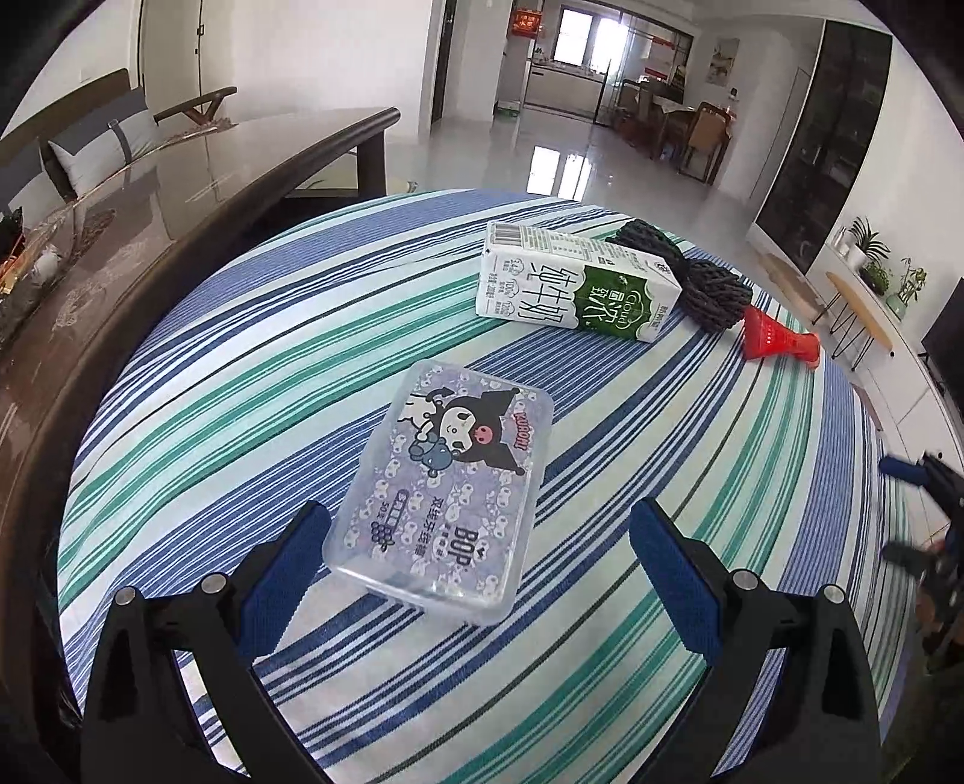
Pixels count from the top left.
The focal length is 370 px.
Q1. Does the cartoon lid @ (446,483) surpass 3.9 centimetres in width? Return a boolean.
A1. true

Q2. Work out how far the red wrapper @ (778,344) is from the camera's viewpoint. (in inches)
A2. 8.8 inches

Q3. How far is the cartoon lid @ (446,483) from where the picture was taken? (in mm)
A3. 114 millimetres

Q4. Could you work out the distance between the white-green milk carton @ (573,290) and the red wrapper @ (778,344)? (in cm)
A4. 18.9 centimetres

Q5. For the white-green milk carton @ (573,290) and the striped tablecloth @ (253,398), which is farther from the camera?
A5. the white-green milk carton

